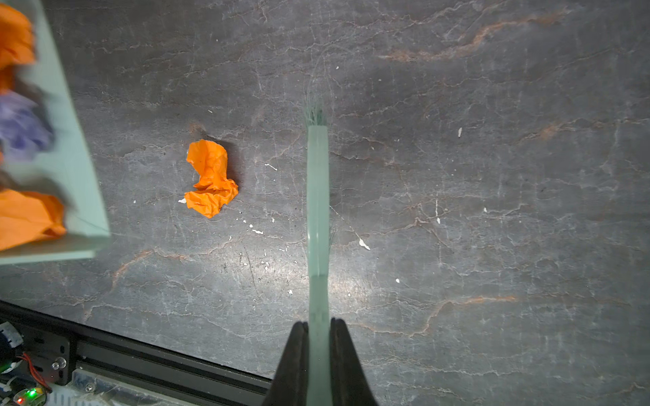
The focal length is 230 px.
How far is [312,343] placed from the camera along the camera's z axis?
0.078 meters

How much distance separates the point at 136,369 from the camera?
0.298 meters

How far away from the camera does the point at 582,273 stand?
0.821 ft

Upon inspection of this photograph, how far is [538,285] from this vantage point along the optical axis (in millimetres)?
254

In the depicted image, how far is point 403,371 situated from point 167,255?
1.041 feet

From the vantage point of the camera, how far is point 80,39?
0.258m

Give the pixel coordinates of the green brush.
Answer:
(318, 197)

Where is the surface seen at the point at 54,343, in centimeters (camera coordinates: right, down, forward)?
(-36.2, 17.6, 29.2)

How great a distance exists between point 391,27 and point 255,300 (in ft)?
1.062

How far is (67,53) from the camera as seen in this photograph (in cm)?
26.1

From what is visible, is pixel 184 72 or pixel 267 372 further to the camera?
pixel 267 372

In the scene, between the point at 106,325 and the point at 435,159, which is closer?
the point at 435,159

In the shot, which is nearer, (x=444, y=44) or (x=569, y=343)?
(x=444, y=44)

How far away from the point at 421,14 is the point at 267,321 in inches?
14.21

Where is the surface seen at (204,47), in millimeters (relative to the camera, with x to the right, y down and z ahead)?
(-135, -163, 250)

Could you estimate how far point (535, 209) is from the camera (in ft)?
0.808

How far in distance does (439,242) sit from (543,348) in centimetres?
16.0

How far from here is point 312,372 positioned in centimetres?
7.2
